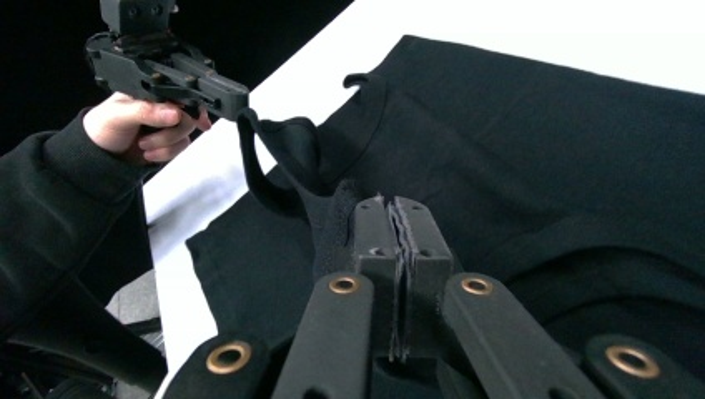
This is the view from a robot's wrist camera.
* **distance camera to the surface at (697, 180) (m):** 0.17
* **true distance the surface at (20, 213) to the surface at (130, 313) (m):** 1.38
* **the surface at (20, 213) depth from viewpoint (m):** 0.32
